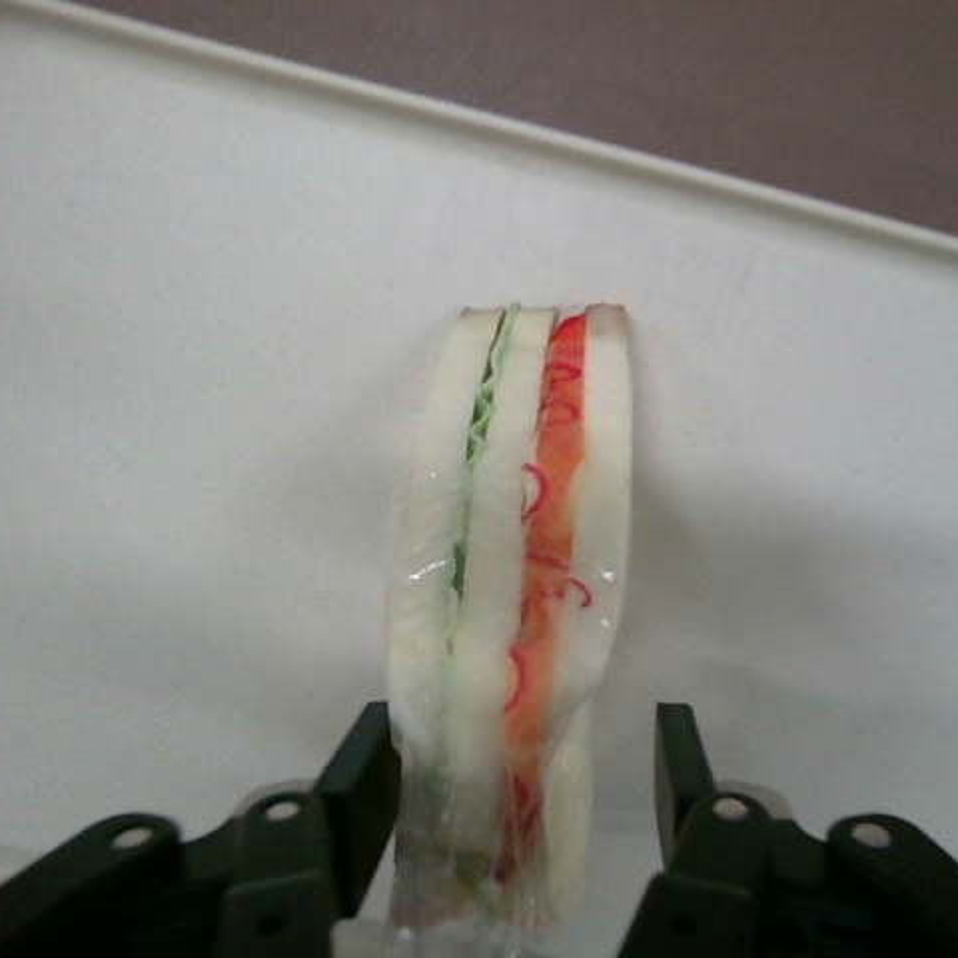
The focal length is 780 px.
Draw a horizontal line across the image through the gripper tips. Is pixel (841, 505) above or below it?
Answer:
In the image, pixel (841, 505) is above the gripper tips.
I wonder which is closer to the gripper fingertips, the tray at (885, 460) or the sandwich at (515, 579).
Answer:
Go with the sandwich.
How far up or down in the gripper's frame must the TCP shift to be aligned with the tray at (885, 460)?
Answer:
The gripper should go 0.050 m up.
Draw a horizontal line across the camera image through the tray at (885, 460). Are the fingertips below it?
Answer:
Yes.
